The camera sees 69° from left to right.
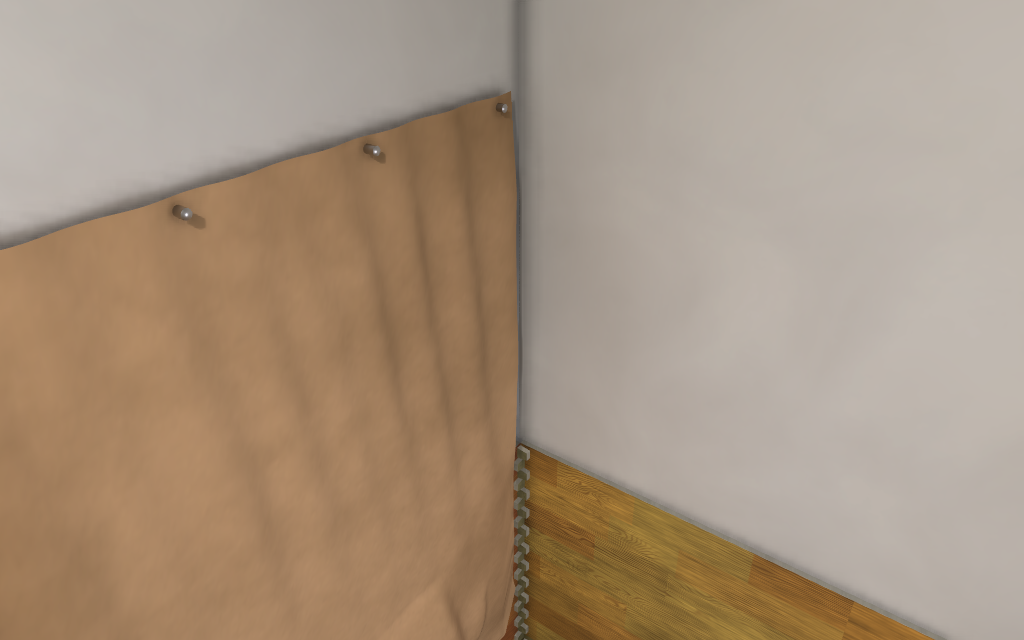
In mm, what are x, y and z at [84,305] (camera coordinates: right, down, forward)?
(-374, -13, 653)

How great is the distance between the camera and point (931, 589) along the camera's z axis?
39.65 inches

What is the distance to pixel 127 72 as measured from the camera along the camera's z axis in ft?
2.101

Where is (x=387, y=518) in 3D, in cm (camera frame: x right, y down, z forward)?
(-18.5, 29.5, 111.1)

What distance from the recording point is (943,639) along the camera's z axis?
3.358 ft

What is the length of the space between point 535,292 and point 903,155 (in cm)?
58.5

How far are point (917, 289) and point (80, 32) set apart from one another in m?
0.879

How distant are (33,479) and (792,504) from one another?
3.100 feet

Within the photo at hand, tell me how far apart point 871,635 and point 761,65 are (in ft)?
2.686

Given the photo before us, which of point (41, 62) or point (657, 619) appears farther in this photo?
point (657, 619)

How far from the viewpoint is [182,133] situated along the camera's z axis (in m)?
0.696

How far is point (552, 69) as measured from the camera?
1040mm

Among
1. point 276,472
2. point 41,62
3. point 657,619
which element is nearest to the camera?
point 41,62

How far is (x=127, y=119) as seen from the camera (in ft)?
2.139

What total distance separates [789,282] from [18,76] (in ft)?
2.751

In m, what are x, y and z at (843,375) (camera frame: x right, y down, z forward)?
(0.426, 0.071, 0.960)

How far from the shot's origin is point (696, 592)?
1270 mm

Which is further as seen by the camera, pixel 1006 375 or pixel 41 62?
pixel 1006 375

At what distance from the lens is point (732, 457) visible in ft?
3.678

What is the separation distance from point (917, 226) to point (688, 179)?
0.910 ft

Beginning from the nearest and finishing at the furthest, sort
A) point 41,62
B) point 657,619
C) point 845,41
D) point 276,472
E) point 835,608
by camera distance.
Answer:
point 41,62
point 845,41
point 276,472
point 835,608
point 657,619

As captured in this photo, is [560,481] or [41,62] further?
[560,481]

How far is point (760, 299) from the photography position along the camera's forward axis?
0.988 meters
